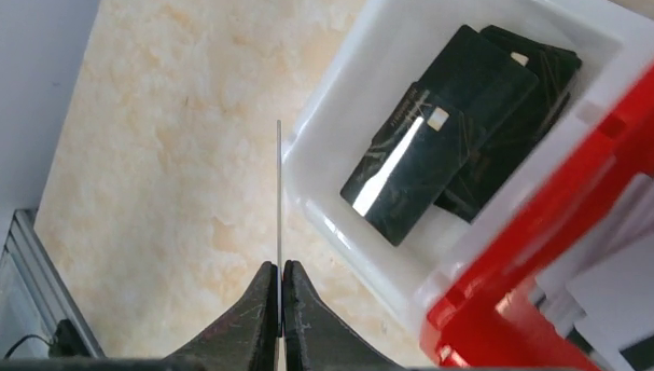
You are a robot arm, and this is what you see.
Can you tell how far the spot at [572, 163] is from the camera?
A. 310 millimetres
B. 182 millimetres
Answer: B
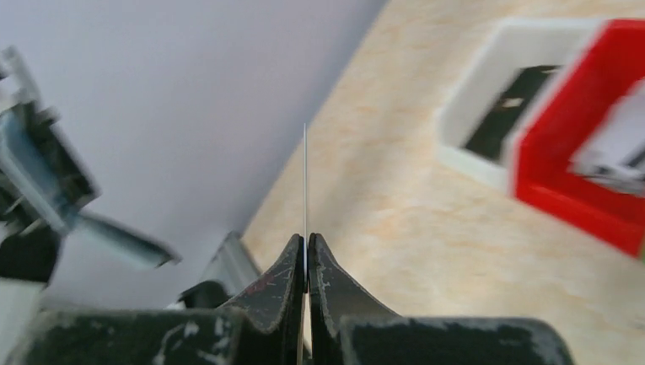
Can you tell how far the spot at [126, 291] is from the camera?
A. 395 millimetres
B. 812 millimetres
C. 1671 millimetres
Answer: B
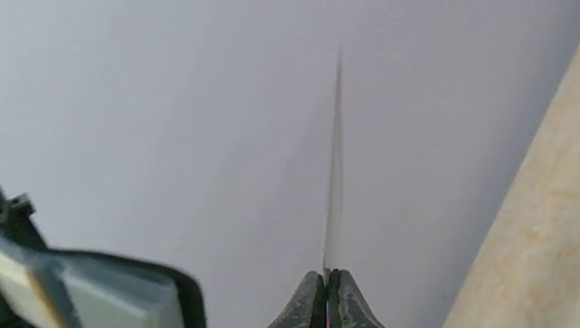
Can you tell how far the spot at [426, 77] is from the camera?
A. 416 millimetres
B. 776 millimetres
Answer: B
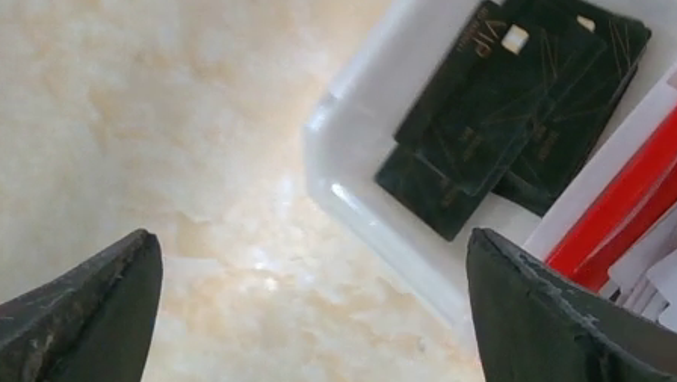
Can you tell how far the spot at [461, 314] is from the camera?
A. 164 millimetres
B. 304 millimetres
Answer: B
